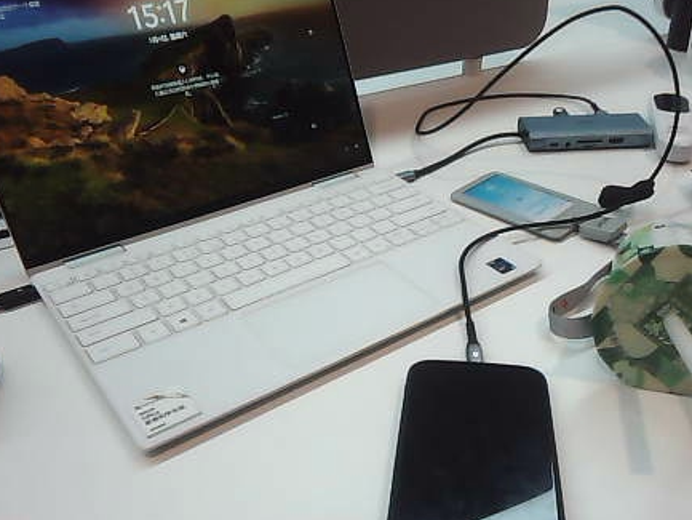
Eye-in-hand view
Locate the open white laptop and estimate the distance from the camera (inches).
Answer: (221, 248), 21.4 in
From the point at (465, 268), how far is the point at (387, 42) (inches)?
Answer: As the crow flies, the point at (465, 268) to the point at (387, 42) is 15.1 in.
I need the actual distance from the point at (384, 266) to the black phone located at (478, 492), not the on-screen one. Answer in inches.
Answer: Going straight from the point at (384, 266) to the black phone located at (478, 492) covers 8.2 in.
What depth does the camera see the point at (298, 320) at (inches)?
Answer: From where the picture was taken, the point at (298, 320) is about 18.3 in away.
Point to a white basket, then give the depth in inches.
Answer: I don't see any white basket in this image.
